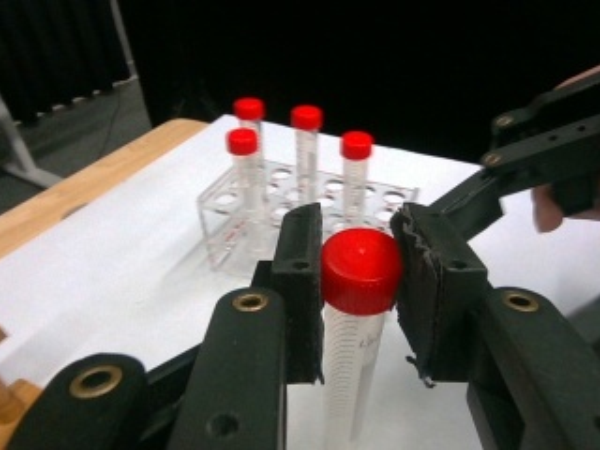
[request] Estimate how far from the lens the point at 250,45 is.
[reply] Roughly 123 centimeters.
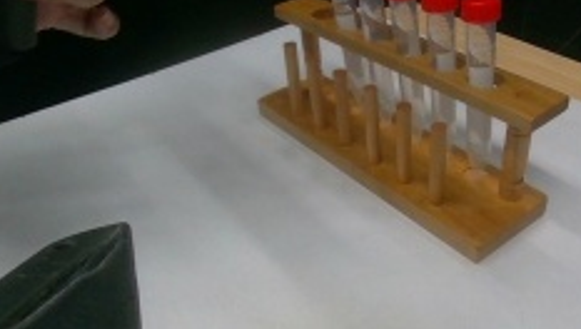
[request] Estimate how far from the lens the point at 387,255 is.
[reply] Roughly 32 centimeters.
